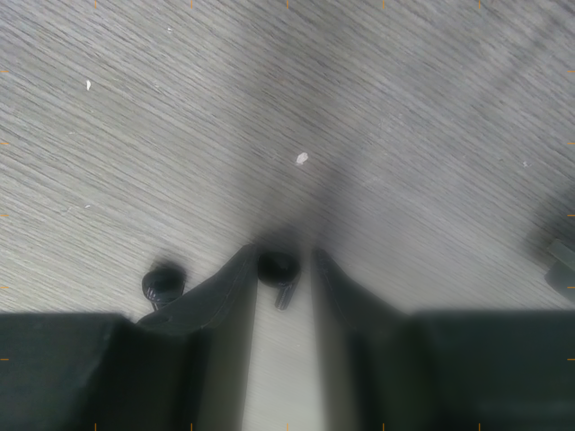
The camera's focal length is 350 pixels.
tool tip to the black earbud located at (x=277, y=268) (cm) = 0.6
